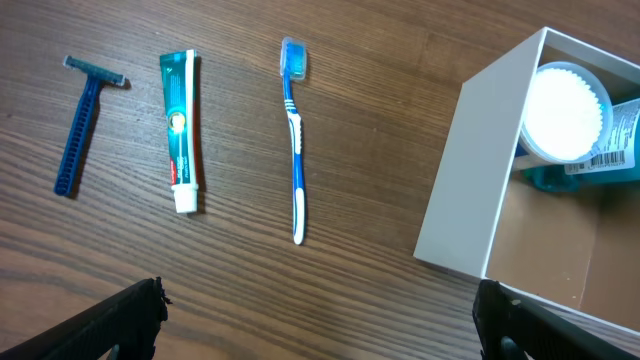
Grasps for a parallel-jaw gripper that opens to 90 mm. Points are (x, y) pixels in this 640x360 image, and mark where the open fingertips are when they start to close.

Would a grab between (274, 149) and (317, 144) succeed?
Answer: Yes

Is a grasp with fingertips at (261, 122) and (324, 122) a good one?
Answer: Yes

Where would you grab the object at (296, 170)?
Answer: [[278, 138], [311, 139]]

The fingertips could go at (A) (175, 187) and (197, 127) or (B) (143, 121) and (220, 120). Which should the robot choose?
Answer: B

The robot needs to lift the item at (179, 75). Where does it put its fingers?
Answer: [[156, 129], [209, 128]]

